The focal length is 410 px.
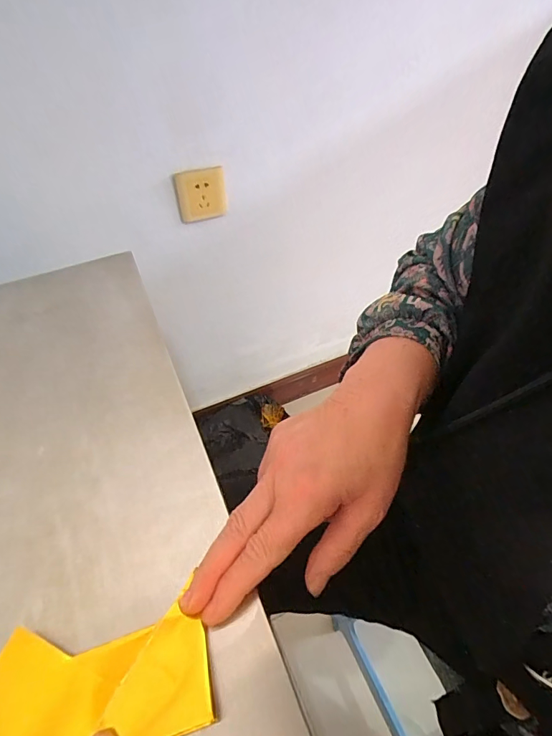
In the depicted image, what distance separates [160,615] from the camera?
23.0cm

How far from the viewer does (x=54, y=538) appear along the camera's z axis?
0.858ft

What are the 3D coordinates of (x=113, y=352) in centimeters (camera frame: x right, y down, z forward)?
(-14.4, -1.3, 36.7)

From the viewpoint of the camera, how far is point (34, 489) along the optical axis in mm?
283

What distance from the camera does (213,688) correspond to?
21.2 cm

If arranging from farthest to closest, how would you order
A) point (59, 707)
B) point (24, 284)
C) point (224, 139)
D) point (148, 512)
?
1. point (224, 139)
2. point (24, 284)
3. point (148, 512)
4. point (59, 707)

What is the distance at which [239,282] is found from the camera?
935 mm

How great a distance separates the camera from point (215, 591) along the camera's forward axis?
0.226 m

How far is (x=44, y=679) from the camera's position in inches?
8.34

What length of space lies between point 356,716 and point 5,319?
0.909 m

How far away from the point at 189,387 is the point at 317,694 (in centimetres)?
70.6

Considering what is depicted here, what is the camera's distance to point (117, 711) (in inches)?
8.04

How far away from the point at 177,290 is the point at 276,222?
253mm

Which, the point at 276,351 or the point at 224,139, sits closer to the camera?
the point at 224,139

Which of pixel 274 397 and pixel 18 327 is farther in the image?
pixel 274 397

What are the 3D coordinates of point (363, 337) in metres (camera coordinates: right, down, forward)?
(0.075, -0.026, 0.346)

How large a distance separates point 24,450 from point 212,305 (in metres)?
0.673

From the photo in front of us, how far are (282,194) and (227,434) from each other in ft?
1.950

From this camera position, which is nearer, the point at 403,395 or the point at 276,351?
the point at 403,395

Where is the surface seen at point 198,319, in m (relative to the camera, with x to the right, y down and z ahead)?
(-0.177, -0.111, 0.950)

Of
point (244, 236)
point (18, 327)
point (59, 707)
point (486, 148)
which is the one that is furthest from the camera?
point (486, 148)

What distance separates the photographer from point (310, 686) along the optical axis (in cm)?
79.7

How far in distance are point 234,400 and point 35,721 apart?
926mm
